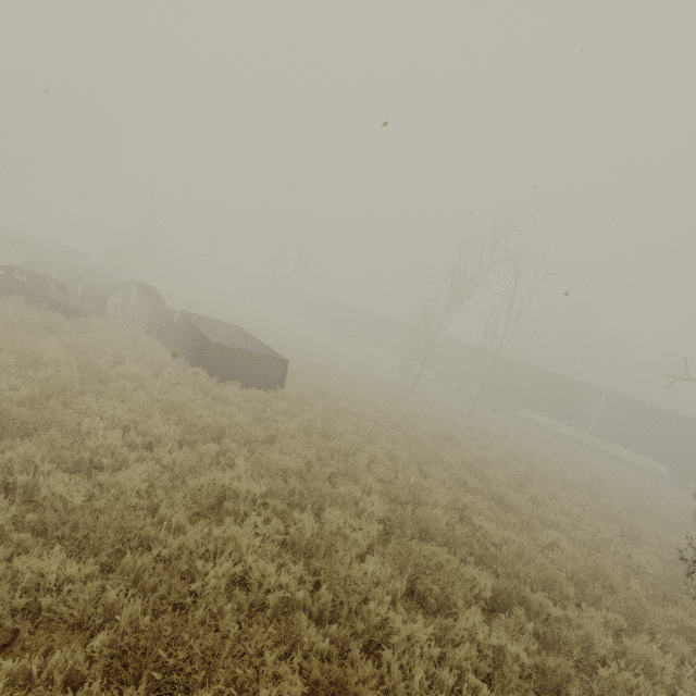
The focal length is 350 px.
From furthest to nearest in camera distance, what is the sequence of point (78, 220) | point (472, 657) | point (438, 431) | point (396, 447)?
point (78, 220) > point (438, 431) > point (396, 447) > point (472, 657)

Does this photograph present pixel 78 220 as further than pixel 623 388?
No

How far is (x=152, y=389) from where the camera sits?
8516 millimetres

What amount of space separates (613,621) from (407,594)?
3.82 m

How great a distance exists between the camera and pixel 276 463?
6.95 m

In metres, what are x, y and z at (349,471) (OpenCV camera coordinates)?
(0.04, 2.75, 7.75)

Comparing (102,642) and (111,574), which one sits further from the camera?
(111,574)

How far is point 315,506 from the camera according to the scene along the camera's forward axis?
597 cm

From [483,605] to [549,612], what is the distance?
1.01 m

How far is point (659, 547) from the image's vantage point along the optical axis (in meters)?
10.7

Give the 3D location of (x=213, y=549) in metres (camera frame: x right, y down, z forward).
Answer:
(-1.72, 2.58, 4.45)

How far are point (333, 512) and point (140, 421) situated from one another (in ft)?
14.1

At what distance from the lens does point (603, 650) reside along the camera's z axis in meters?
4.82

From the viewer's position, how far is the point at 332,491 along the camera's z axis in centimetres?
647

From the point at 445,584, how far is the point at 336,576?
1782 millimetres

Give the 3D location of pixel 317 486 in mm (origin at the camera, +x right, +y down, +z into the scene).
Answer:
(-559, 2501, 6277)

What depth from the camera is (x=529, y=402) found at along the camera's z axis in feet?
99.9

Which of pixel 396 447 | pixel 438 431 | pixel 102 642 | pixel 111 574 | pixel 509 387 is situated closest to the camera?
pixel 102 642

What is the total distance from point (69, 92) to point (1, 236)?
2512 centimetres

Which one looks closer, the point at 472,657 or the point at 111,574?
the point at 111,574

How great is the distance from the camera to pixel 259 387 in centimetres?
1224

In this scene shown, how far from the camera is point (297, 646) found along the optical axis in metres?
3.66
